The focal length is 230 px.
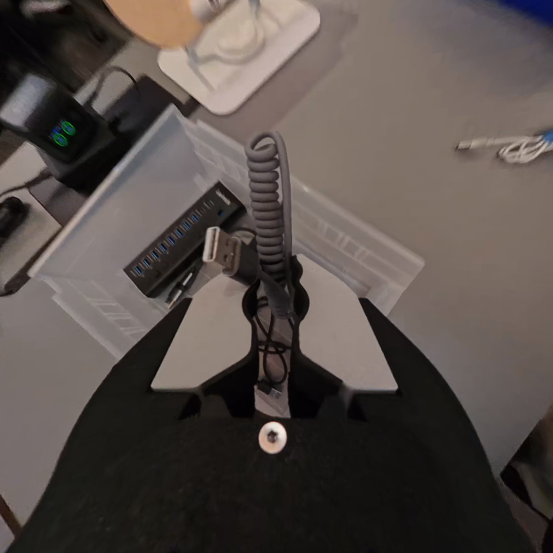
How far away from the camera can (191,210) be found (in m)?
0.29

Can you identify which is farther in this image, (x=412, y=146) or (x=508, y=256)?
(x=412, y=146)

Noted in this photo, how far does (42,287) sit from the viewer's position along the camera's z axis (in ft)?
1.06

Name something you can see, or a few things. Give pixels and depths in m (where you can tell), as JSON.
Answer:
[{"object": "black hub", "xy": [179, 240], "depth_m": 0.288}, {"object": "clear bin", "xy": [344, 239]}, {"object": "grey coiled cable", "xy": [267, 206]}]

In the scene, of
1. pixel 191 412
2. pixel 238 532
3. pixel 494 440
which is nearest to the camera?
pixel 238 532

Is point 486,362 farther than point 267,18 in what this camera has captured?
No

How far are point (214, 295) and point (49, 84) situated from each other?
37.5 centimetres

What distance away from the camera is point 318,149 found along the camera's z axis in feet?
1.06

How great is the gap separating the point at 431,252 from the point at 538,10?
37.1 centimetres

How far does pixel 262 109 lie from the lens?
34.0cm

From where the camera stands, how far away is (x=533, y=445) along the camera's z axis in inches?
11.58

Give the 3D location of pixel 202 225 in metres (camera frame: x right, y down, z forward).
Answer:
(-0.092, -0.064, 0.289)

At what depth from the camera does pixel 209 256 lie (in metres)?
0.08

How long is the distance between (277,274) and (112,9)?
26.4 centimetres

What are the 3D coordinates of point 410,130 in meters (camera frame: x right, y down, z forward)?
(0.182, -0.199, 0.315)

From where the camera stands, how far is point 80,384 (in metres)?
0.30

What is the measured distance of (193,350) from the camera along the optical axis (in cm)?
7.3

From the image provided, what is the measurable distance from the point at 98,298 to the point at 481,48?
589 mm
